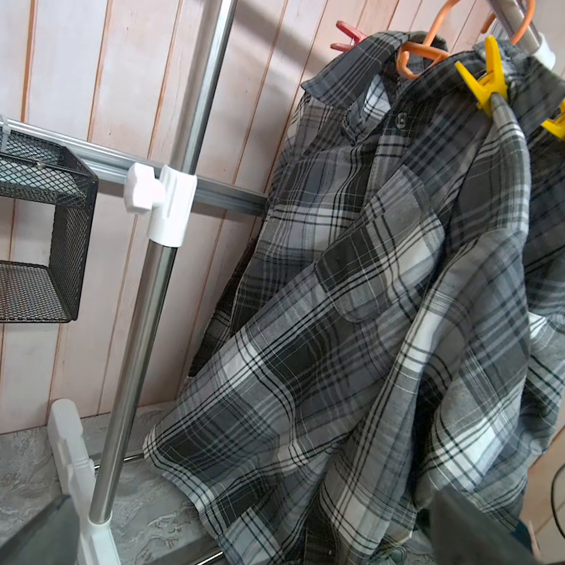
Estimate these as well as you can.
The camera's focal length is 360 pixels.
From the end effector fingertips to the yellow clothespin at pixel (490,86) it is thirty centimetres.
